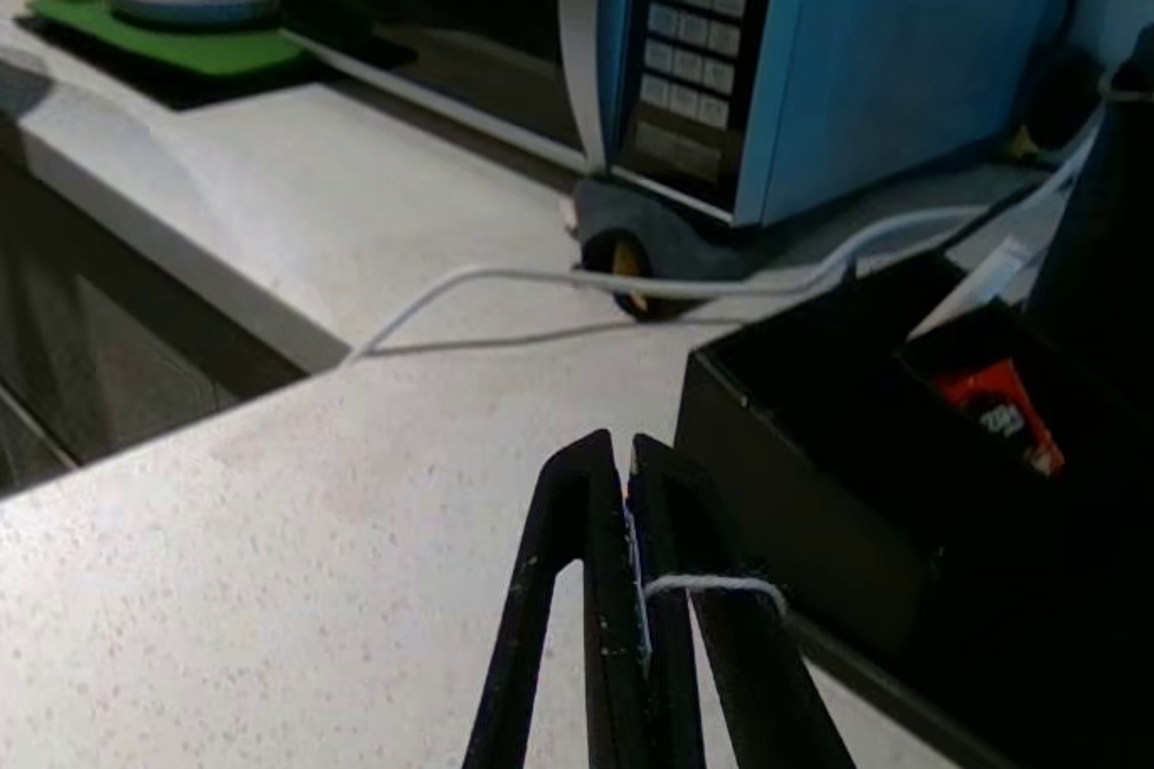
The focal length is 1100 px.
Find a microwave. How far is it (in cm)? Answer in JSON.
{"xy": [739, 56], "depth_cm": 58.6}
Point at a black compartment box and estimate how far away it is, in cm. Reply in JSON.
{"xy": [1127, 640], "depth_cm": 42.5}
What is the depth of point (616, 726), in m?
0.088
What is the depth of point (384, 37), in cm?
79.4
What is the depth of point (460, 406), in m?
0.537
